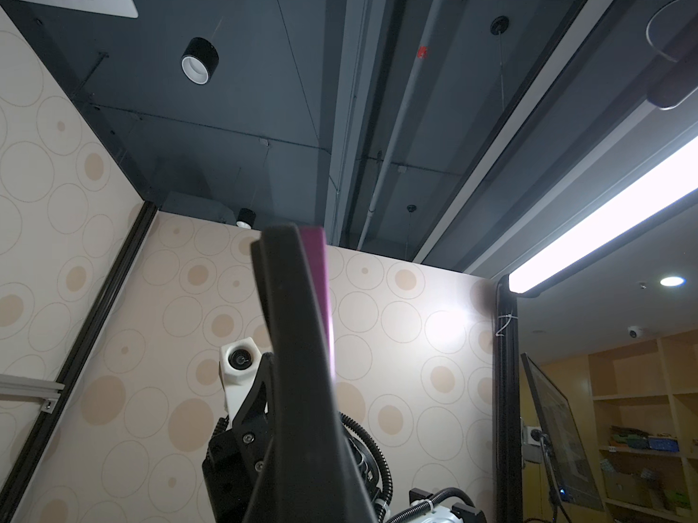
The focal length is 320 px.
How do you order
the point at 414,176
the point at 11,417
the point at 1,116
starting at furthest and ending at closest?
the point at 414,176 > the point at 11,417 > the point at 1,116

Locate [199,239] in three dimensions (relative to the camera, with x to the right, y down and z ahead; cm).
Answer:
(-43.8, -6.0, 87.8)

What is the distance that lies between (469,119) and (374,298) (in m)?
2.42

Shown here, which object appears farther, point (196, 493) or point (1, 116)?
point (196, 493)

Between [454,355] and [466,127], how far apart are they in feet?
8.10

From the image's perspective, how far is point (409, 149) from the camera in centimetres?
310.3

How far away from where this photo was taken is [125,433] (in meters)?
0.66

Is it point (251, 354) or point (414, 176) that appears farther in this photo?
point (414, 176)

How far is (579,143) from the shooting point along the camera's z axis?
8.215 ft

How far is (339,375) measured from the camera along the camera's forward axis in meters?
0.77

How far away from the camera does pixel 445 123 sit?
284.2 centimetres

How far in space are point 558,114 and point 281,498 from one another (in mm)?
2956

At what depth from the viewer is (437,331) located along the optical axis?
2.795 feet

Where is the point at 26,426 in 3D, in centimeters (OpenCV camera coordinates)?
(-70.4, 33.7, 59.6)

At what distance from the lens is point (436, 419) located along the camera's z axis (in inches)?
30.09

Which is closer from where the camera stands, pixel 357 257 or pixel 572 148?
pixel 357 257

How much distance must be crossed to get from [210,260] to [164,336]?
0.22 meters

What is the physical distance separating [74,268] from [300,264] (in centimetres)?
86.3

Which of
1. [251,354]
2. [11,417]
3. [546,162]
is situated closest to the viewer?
[251,354]

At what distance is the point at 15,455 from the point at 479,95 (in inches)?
120.42

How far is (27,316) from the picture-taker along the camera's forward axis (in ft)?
1.85

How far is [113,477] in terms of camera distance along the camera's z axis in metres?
0.62

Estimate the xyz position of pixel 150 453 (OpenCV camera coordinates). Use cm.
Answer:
(-44.5, 40.3, 64.9)
